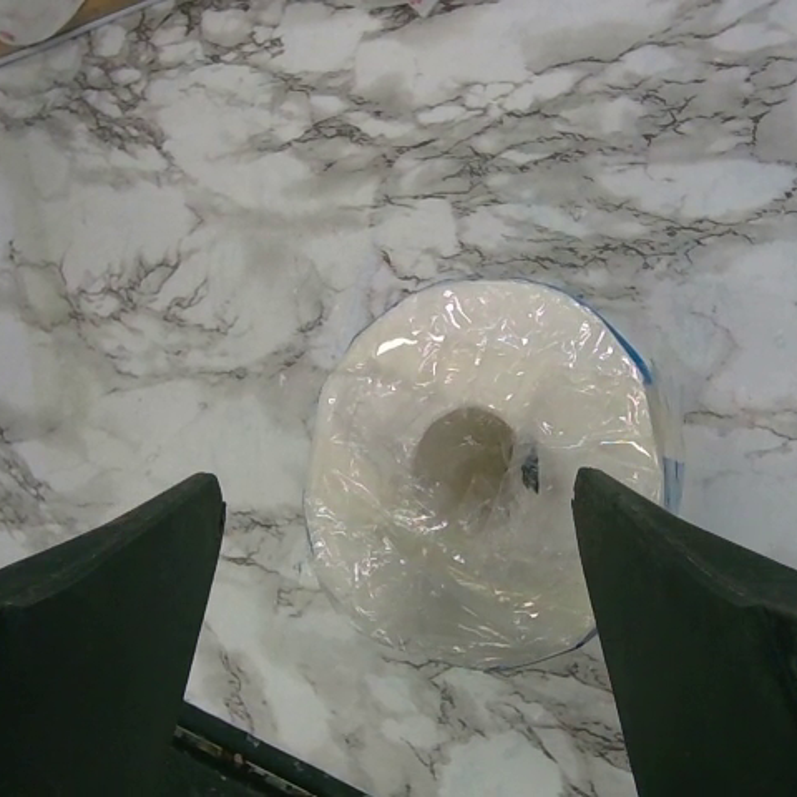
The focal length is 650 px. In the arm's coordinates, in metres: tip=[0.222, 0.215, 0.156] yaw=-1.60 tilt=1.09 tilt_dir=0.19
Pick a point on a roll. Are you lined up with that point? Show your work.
Roll: pixel (467, 407)
Going straight down, the gripper lands at: (450, 493)
Error right in the picture ~ 0.005 m
Error up in the picture ~ 0.024 m
Picture right, in the arm's axes = (cos(yaw), sin(yaw)) = (cos(-1.60), sin(-1.60)) = (-0.029, -1.000)
Picture up, in the arm's axes = (-sin(yaw), cos(yaw)) = (1.000, -0.029)
Move = error right * picture right + error up * picture up = 0.005 * (-0.029, -1.000) + 0.024 * (1.000, -0.029) = (0.024, -0.006) m
Target = tip + move = (0.222, 0.215) + (0.024, -0.006) = (0.246, 0.209) m
Distance to move = sqrt(0.024**2 + (-0.006)**2) = 0.025 m
Lined up (within 0.02 m)? 0.025 >= 0.02, so no
